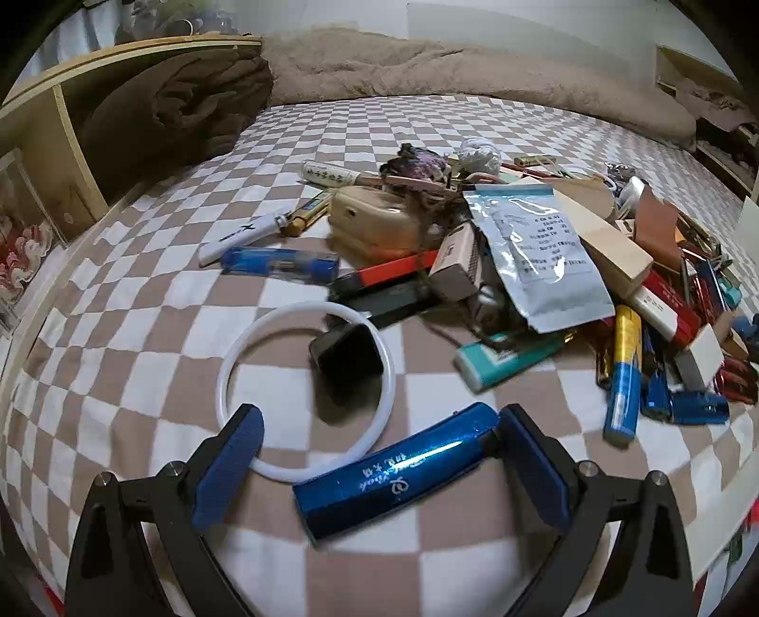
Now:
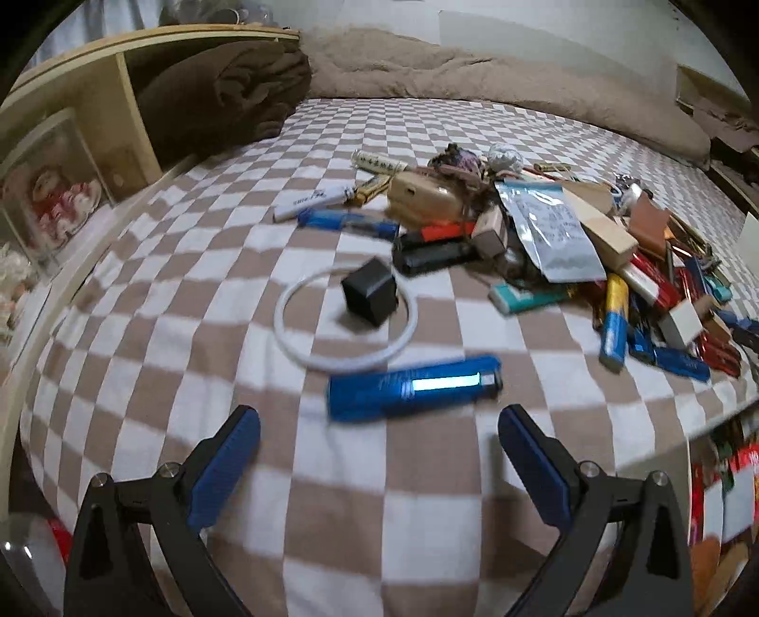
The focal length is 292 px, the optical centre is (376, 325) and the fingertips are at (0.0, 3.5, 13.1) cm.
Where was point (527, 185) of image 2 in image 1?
[506, 191]
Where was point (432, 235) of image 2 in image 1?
[375, 277]
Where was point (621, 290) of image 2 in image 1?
[632, 326]
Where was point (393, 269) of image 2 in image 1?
[325, 331]
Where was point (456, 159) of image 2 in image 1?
[410, 163]
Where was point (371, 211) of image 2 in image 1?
[310, 241]
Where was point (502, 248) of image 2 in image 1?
[473, 288]
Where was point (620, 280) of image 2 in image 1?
[631, 313]
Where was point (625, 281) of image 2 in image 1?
[637, 312]
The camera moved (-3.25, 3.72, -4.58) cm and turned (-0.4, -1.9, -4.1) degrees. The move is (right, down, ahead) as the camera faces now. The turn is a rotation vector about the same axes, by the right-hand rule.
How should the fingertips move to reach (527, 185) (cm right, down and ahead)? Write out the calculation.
Match in image 1: (506, 191)
Lens distortion: too large to triangulate
Depth ≈ 20.1 cm
Right of the camera ≈ 12.7 cm
Down from the camera ≈ -11.7 cm
Offset = (right, down, depth) - fingertips = (12.7, -11.7, 20.1) - (0.0, 3.5, 13.1) = (12.7, -15.2, 7.0) cm
Between the fingers? no
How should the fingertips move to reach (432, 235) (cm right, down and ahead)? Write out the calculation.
Match in image 1: (375, 277)
Lens distortion: small
Corrected for the turn = (375, 277) rotated by (0.4, 1.9, 4.1) degrees = (388, 275)
Parallax in x = 388 - 432 = -44 px
Pixels from centre = 388 - 376 = 12 px
Depth = (focal length · move right - pixels from centre · move ahead) / parallax = (292 · (-3.25) - 12 · (-4.58)) / (-44) = (-949 - (-54.96)) / (-44) = -894.04 / (-44) = 20.3 cm
Right of the camera ≈ 4.1 cm
Down from the camera ≈ -6.5 cm
Offset = (right, down, depth) - fingertips = (4.1, -6.5, 20.3) - (0.0, 3.5, 13.1) = (4.1, -10.0, 7.2) cm
Between the fingers? no
